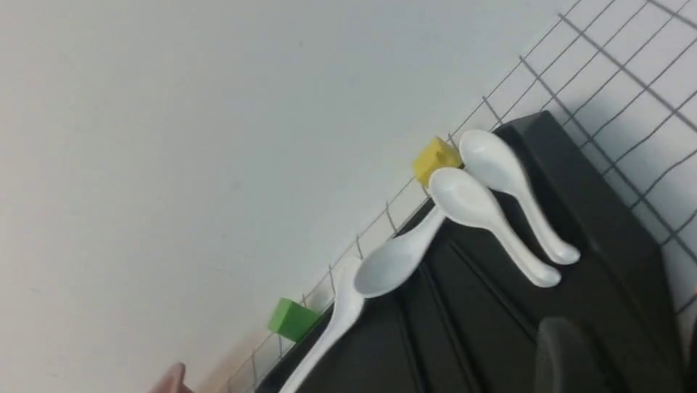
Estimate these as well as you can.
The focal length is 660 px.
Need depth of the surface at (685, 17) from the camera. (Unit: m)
Estimated at 0.400 meters.
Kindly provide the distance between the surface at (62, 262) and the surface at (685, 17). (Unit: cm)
approx 55.5 centimeters
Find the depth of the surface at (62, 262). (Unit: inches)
Its depth is about 24.7 inches.
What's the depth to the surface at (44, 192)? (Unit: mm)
588 millimeters, roughly.
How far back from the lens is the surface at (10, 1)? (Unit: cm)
Around 50.2 centimeters.
